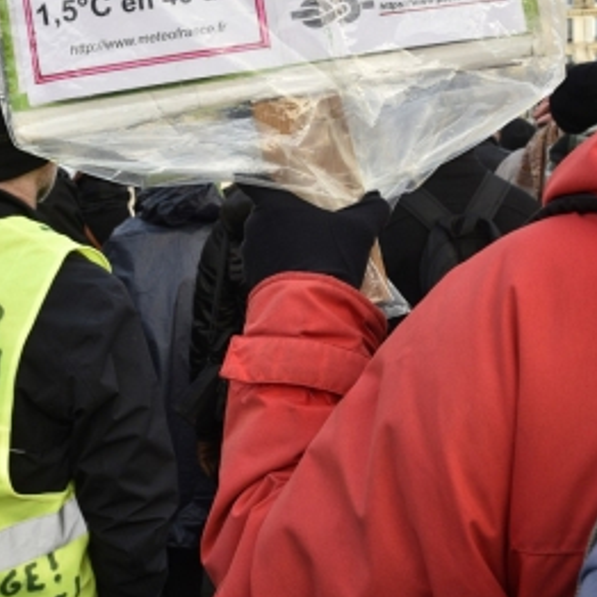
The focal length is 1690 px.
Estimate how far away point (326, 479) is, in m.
1.339
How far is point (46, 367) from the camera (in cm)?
191.3
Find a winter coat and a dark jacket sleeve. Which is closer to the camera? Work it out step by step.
Winter coat: pixel (167, 317), depth ≈ 318.1 cm
Dark jacket sleeve: pixel (99, 438), depth ≈ 193.2 cm
Comparison: 193.2 < 318.1
Closer to the camera: dark jacket sleeve
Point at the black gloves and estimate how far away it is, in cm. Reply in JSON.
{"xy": [308, 235], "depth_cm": 146.9}
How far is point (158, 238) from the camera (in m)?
3.244
